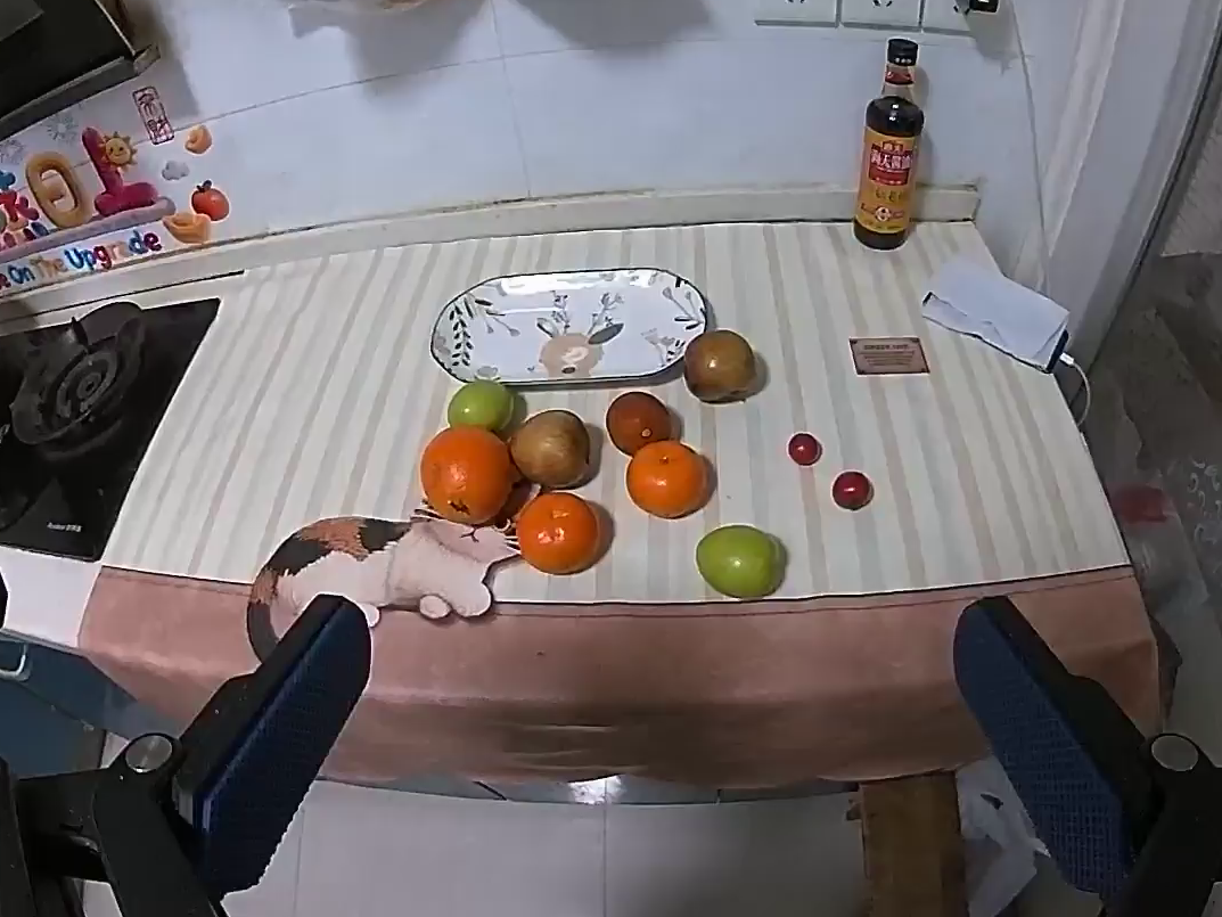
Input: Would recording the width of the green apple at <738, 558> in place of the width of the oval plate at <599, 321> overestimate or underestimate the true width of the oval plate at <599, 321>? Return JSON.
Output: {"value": "underestimate"}
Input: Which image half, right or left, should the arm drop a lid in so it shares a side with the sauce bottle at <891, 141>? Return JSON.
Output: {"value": "right"}
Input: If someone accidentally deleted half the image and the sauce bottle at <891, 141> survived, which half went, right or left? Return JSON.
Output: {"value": "left"}
